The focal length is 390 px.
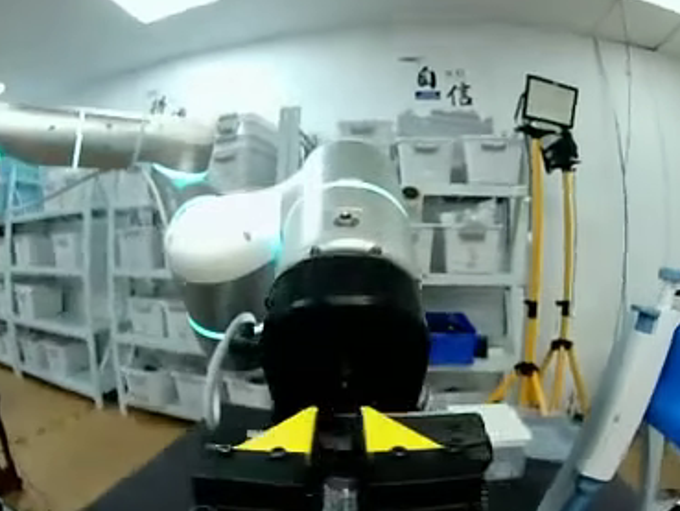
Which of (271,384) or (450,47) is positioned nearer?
(271,384)

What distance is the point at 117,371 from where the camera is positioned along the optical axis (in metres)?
2.12

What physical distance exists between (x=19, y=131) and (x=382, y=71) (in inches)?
89.81

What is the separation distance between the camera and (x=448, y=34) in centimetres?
223.6

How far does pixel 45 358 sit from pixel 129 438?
133.5 cm

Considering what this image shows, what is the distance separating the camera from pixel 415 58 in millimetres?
2282

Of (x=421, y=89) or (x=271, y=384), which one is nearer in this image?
(x=271, y=384)

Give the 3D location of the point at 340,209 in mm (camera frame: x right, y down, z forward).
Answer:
(0, -30, 250)

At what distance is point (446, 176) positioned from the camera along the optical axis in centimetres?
178.5

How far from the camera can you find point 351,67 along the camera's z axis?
2362 millimetres

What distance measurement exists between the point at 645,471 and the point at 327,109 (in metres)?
2.47

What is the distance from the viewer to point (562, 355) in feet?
5.60

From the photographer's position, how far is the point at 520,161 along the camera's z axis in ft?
5.52

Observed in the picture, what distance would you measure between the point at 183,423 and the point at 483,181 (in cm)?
215.9

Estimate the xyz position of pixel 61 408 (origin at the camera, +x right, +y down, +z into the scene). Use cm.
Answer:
(-190.2, 102.0, 199.9)

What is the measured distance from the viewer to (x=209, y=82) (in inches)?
100.85

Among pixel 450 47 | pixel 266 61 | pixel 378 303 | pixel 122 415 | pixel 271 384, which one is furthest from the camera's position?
pixel 266 61

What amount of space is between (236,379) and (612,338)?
2342 mm

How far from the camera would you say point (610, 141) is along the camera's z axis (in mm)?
2034

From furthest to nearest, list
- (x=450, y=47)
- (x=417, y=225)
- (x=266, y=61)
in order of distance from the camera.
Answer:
(x=266, y=61)
(x=450, y=47)
(x=417, y=225)

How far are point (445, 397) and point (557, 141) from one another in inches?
58.26

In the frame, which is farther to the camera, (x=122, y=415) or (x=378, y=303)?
(x=122, y=415)

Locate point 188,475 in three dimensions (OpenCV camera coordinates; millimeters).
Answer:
(-212, 303, 450)
